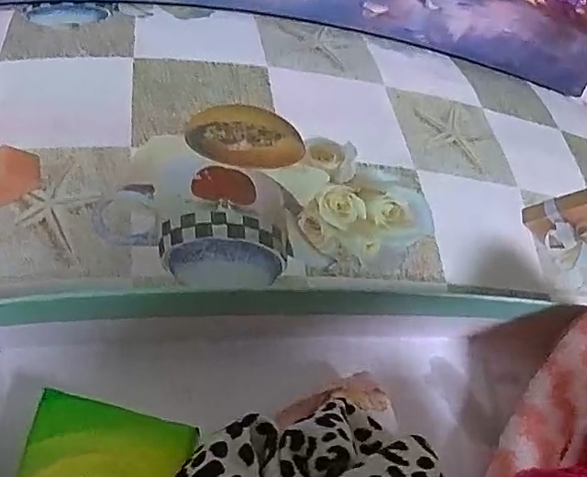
point (106, 22)-point (76, 177) closer to camera - Point (76, 177)
camera-to-point (570, 20) distance - 346 mm
farther of point (329, 469) and point (106, 8) - Point (106, 8)
dist point (106, 8) to point (76, 177) - 124 mm
camera depth of point (544, 137) - 335 mm
point (442, 99) z distance from camera - 317 mm
